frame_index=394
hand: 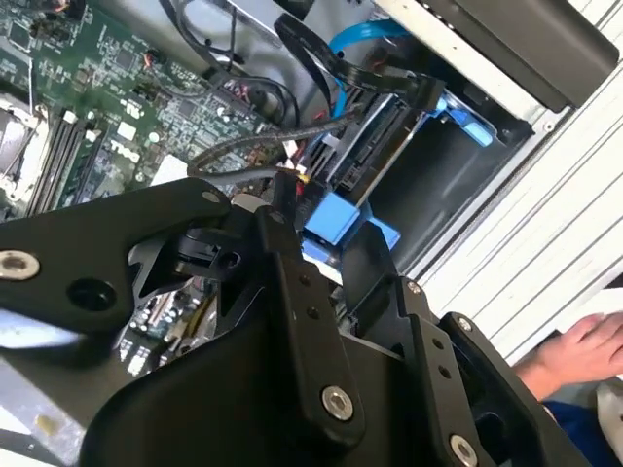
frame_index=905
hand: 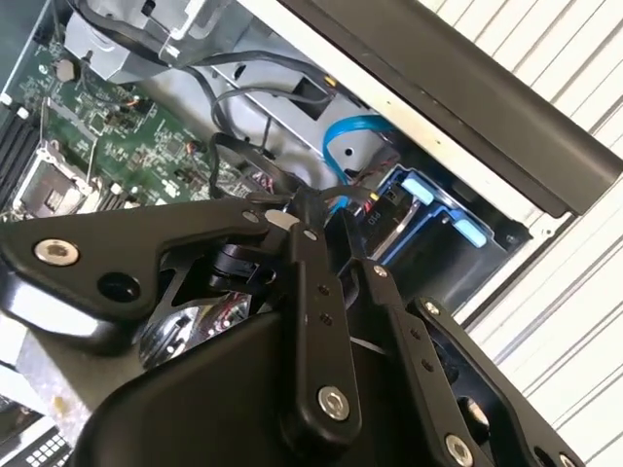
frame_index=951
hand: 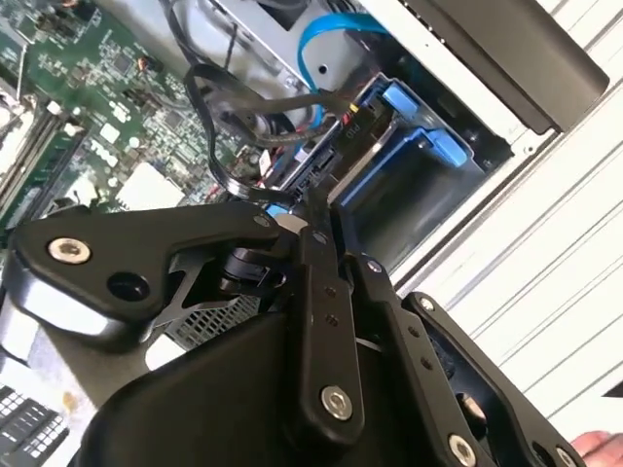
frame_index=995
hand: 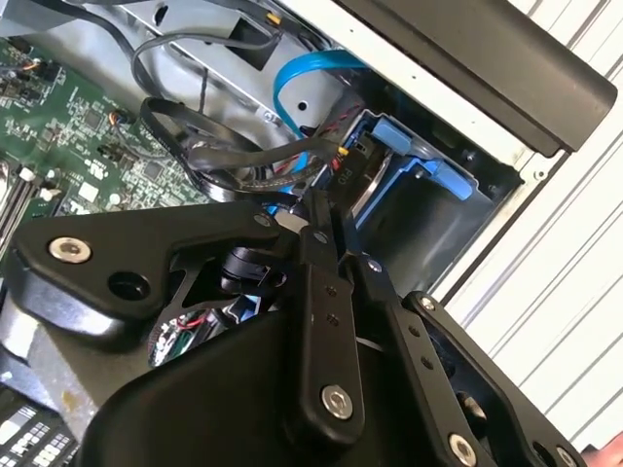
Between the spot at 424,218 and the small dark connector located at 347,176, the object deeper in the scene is the spot at 424,218.
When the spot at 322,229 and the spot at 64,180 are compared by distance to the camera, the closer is the spot at 322,229.
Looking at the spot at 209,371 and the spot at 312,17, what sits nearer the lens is the spot at 209,371.
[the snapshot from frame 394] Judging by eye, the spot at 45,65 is 319 mm from the camera.
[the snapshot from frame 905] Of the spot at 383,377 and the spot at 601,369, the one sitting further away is the spot at 601,369.
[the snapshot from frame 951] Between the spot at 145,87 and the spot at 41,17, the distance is 95 mm.
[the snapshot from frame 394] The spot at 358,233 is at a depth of 158 mm.
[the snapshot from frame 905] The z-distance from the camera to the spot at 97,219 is 82 mm.
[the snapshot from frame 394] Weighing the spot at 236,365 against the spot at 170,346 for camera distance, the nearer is the spot at 236,365.
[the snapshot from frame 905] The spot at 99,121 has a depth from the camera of 361 mm.
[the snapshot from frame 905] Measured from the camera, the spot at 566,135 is 161 mm away.
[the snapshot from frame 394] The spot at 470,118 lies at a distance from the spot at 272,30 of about 129 mm.
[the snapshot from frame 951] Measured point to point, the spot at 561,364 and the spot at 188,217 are 403 mm apart.
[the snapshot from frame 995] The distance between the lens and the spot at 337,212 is 155 mm.
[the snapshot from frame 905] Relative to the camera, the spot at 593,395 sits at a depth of 336 mm.
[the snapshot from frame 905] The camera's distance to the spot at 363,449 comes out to 68 mm.
